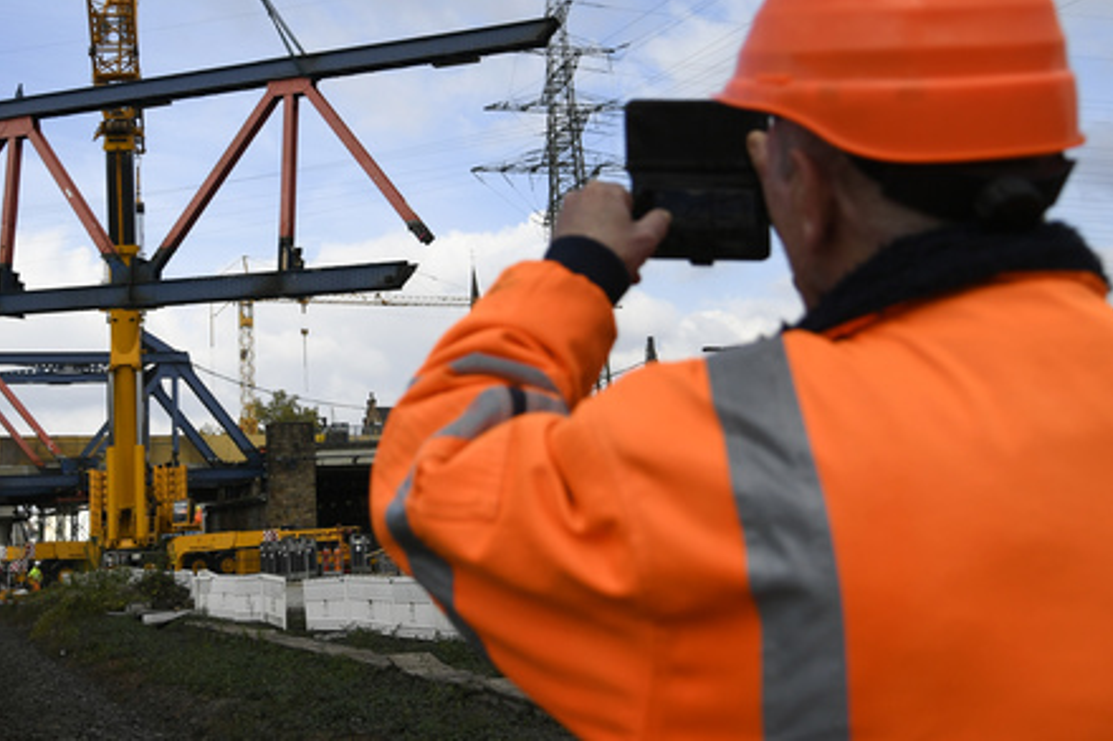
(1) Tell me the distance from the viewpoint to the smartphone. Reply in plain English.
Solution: The smartphone sits 132.6 centimetres from the camera.
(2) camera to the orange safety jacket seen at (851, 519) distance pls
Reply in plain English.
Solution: The distance between the lens and the orange safety jacket seen at (851, 519) is 98.2 centimetres.
